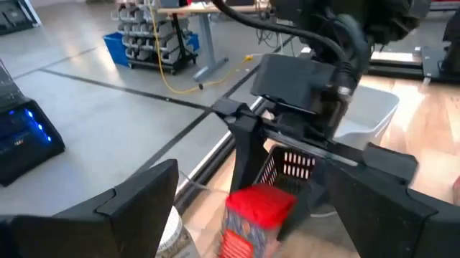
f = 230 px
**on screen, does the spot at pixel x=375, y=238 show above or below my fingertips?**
The spot at pixel x=375, y=238 appears below the fingertips in the photo.

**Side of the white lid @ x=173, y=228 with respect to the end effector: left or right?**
Going by the photo, left.

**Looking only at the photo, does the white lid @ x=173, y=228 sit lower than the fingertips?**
Yes.

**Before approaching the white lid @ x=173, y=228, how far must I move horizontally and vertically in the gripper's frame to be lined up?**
Shift 6.3 cm to the left and 10.0 cm down.

